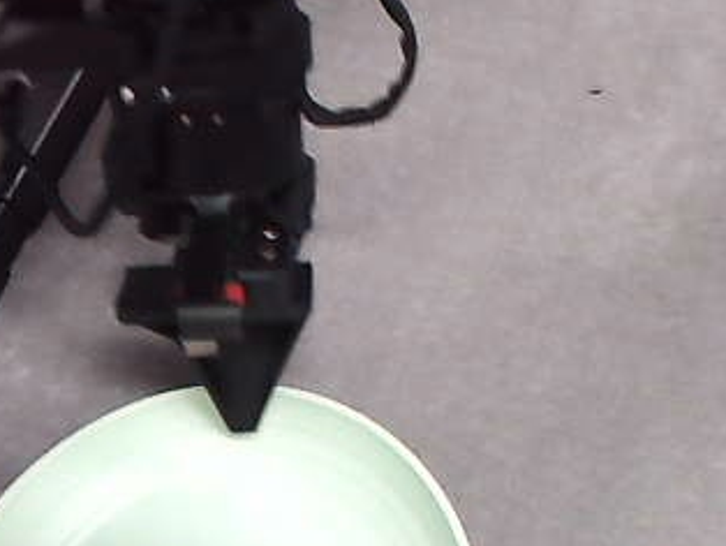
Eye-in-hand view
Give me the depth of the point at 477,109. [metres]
The depth is 0.495 metres.
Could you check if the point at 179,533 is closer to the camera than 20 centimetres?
no
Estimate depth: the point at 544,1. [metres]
0.525 metres.
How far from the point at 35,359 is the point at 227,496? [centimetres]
I'd say 12.1 centimetres.
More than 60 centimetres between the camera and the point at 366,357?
no
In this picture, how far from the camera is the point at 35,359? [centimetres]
The camera is 47.0 centimetres from the point at 35,359.
